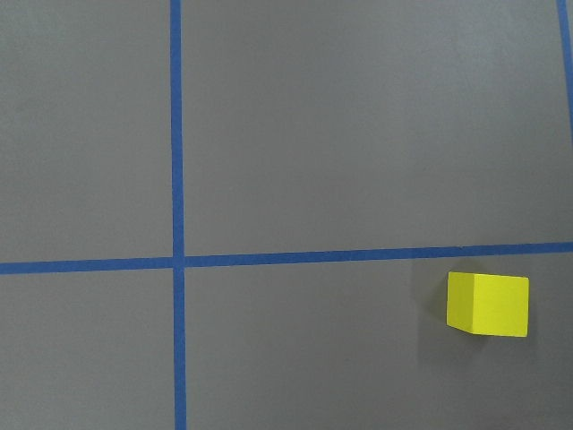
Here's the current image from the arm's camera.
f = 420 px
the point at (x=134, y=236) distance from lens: 14.9 in
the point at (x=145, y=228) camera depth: 15.0 in
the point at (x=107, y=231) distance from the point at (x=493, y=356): 15.0 in
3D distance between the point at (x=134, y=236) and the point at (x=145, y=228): 0.5 in
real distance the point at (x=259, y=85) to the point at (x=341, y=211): 5.7 in
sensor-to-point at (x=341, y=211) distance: 15.6 in
